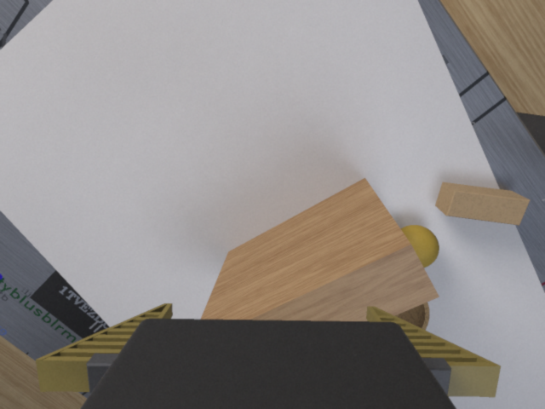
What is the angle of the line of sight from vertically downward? 21°.
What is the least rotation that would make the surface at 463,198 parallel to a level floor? 0°.
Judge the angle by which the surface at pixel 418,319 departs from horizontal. 64°.
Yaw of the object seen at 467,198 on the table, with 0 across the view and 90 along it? 6°.
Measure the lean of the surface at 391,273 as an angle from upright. 90°.
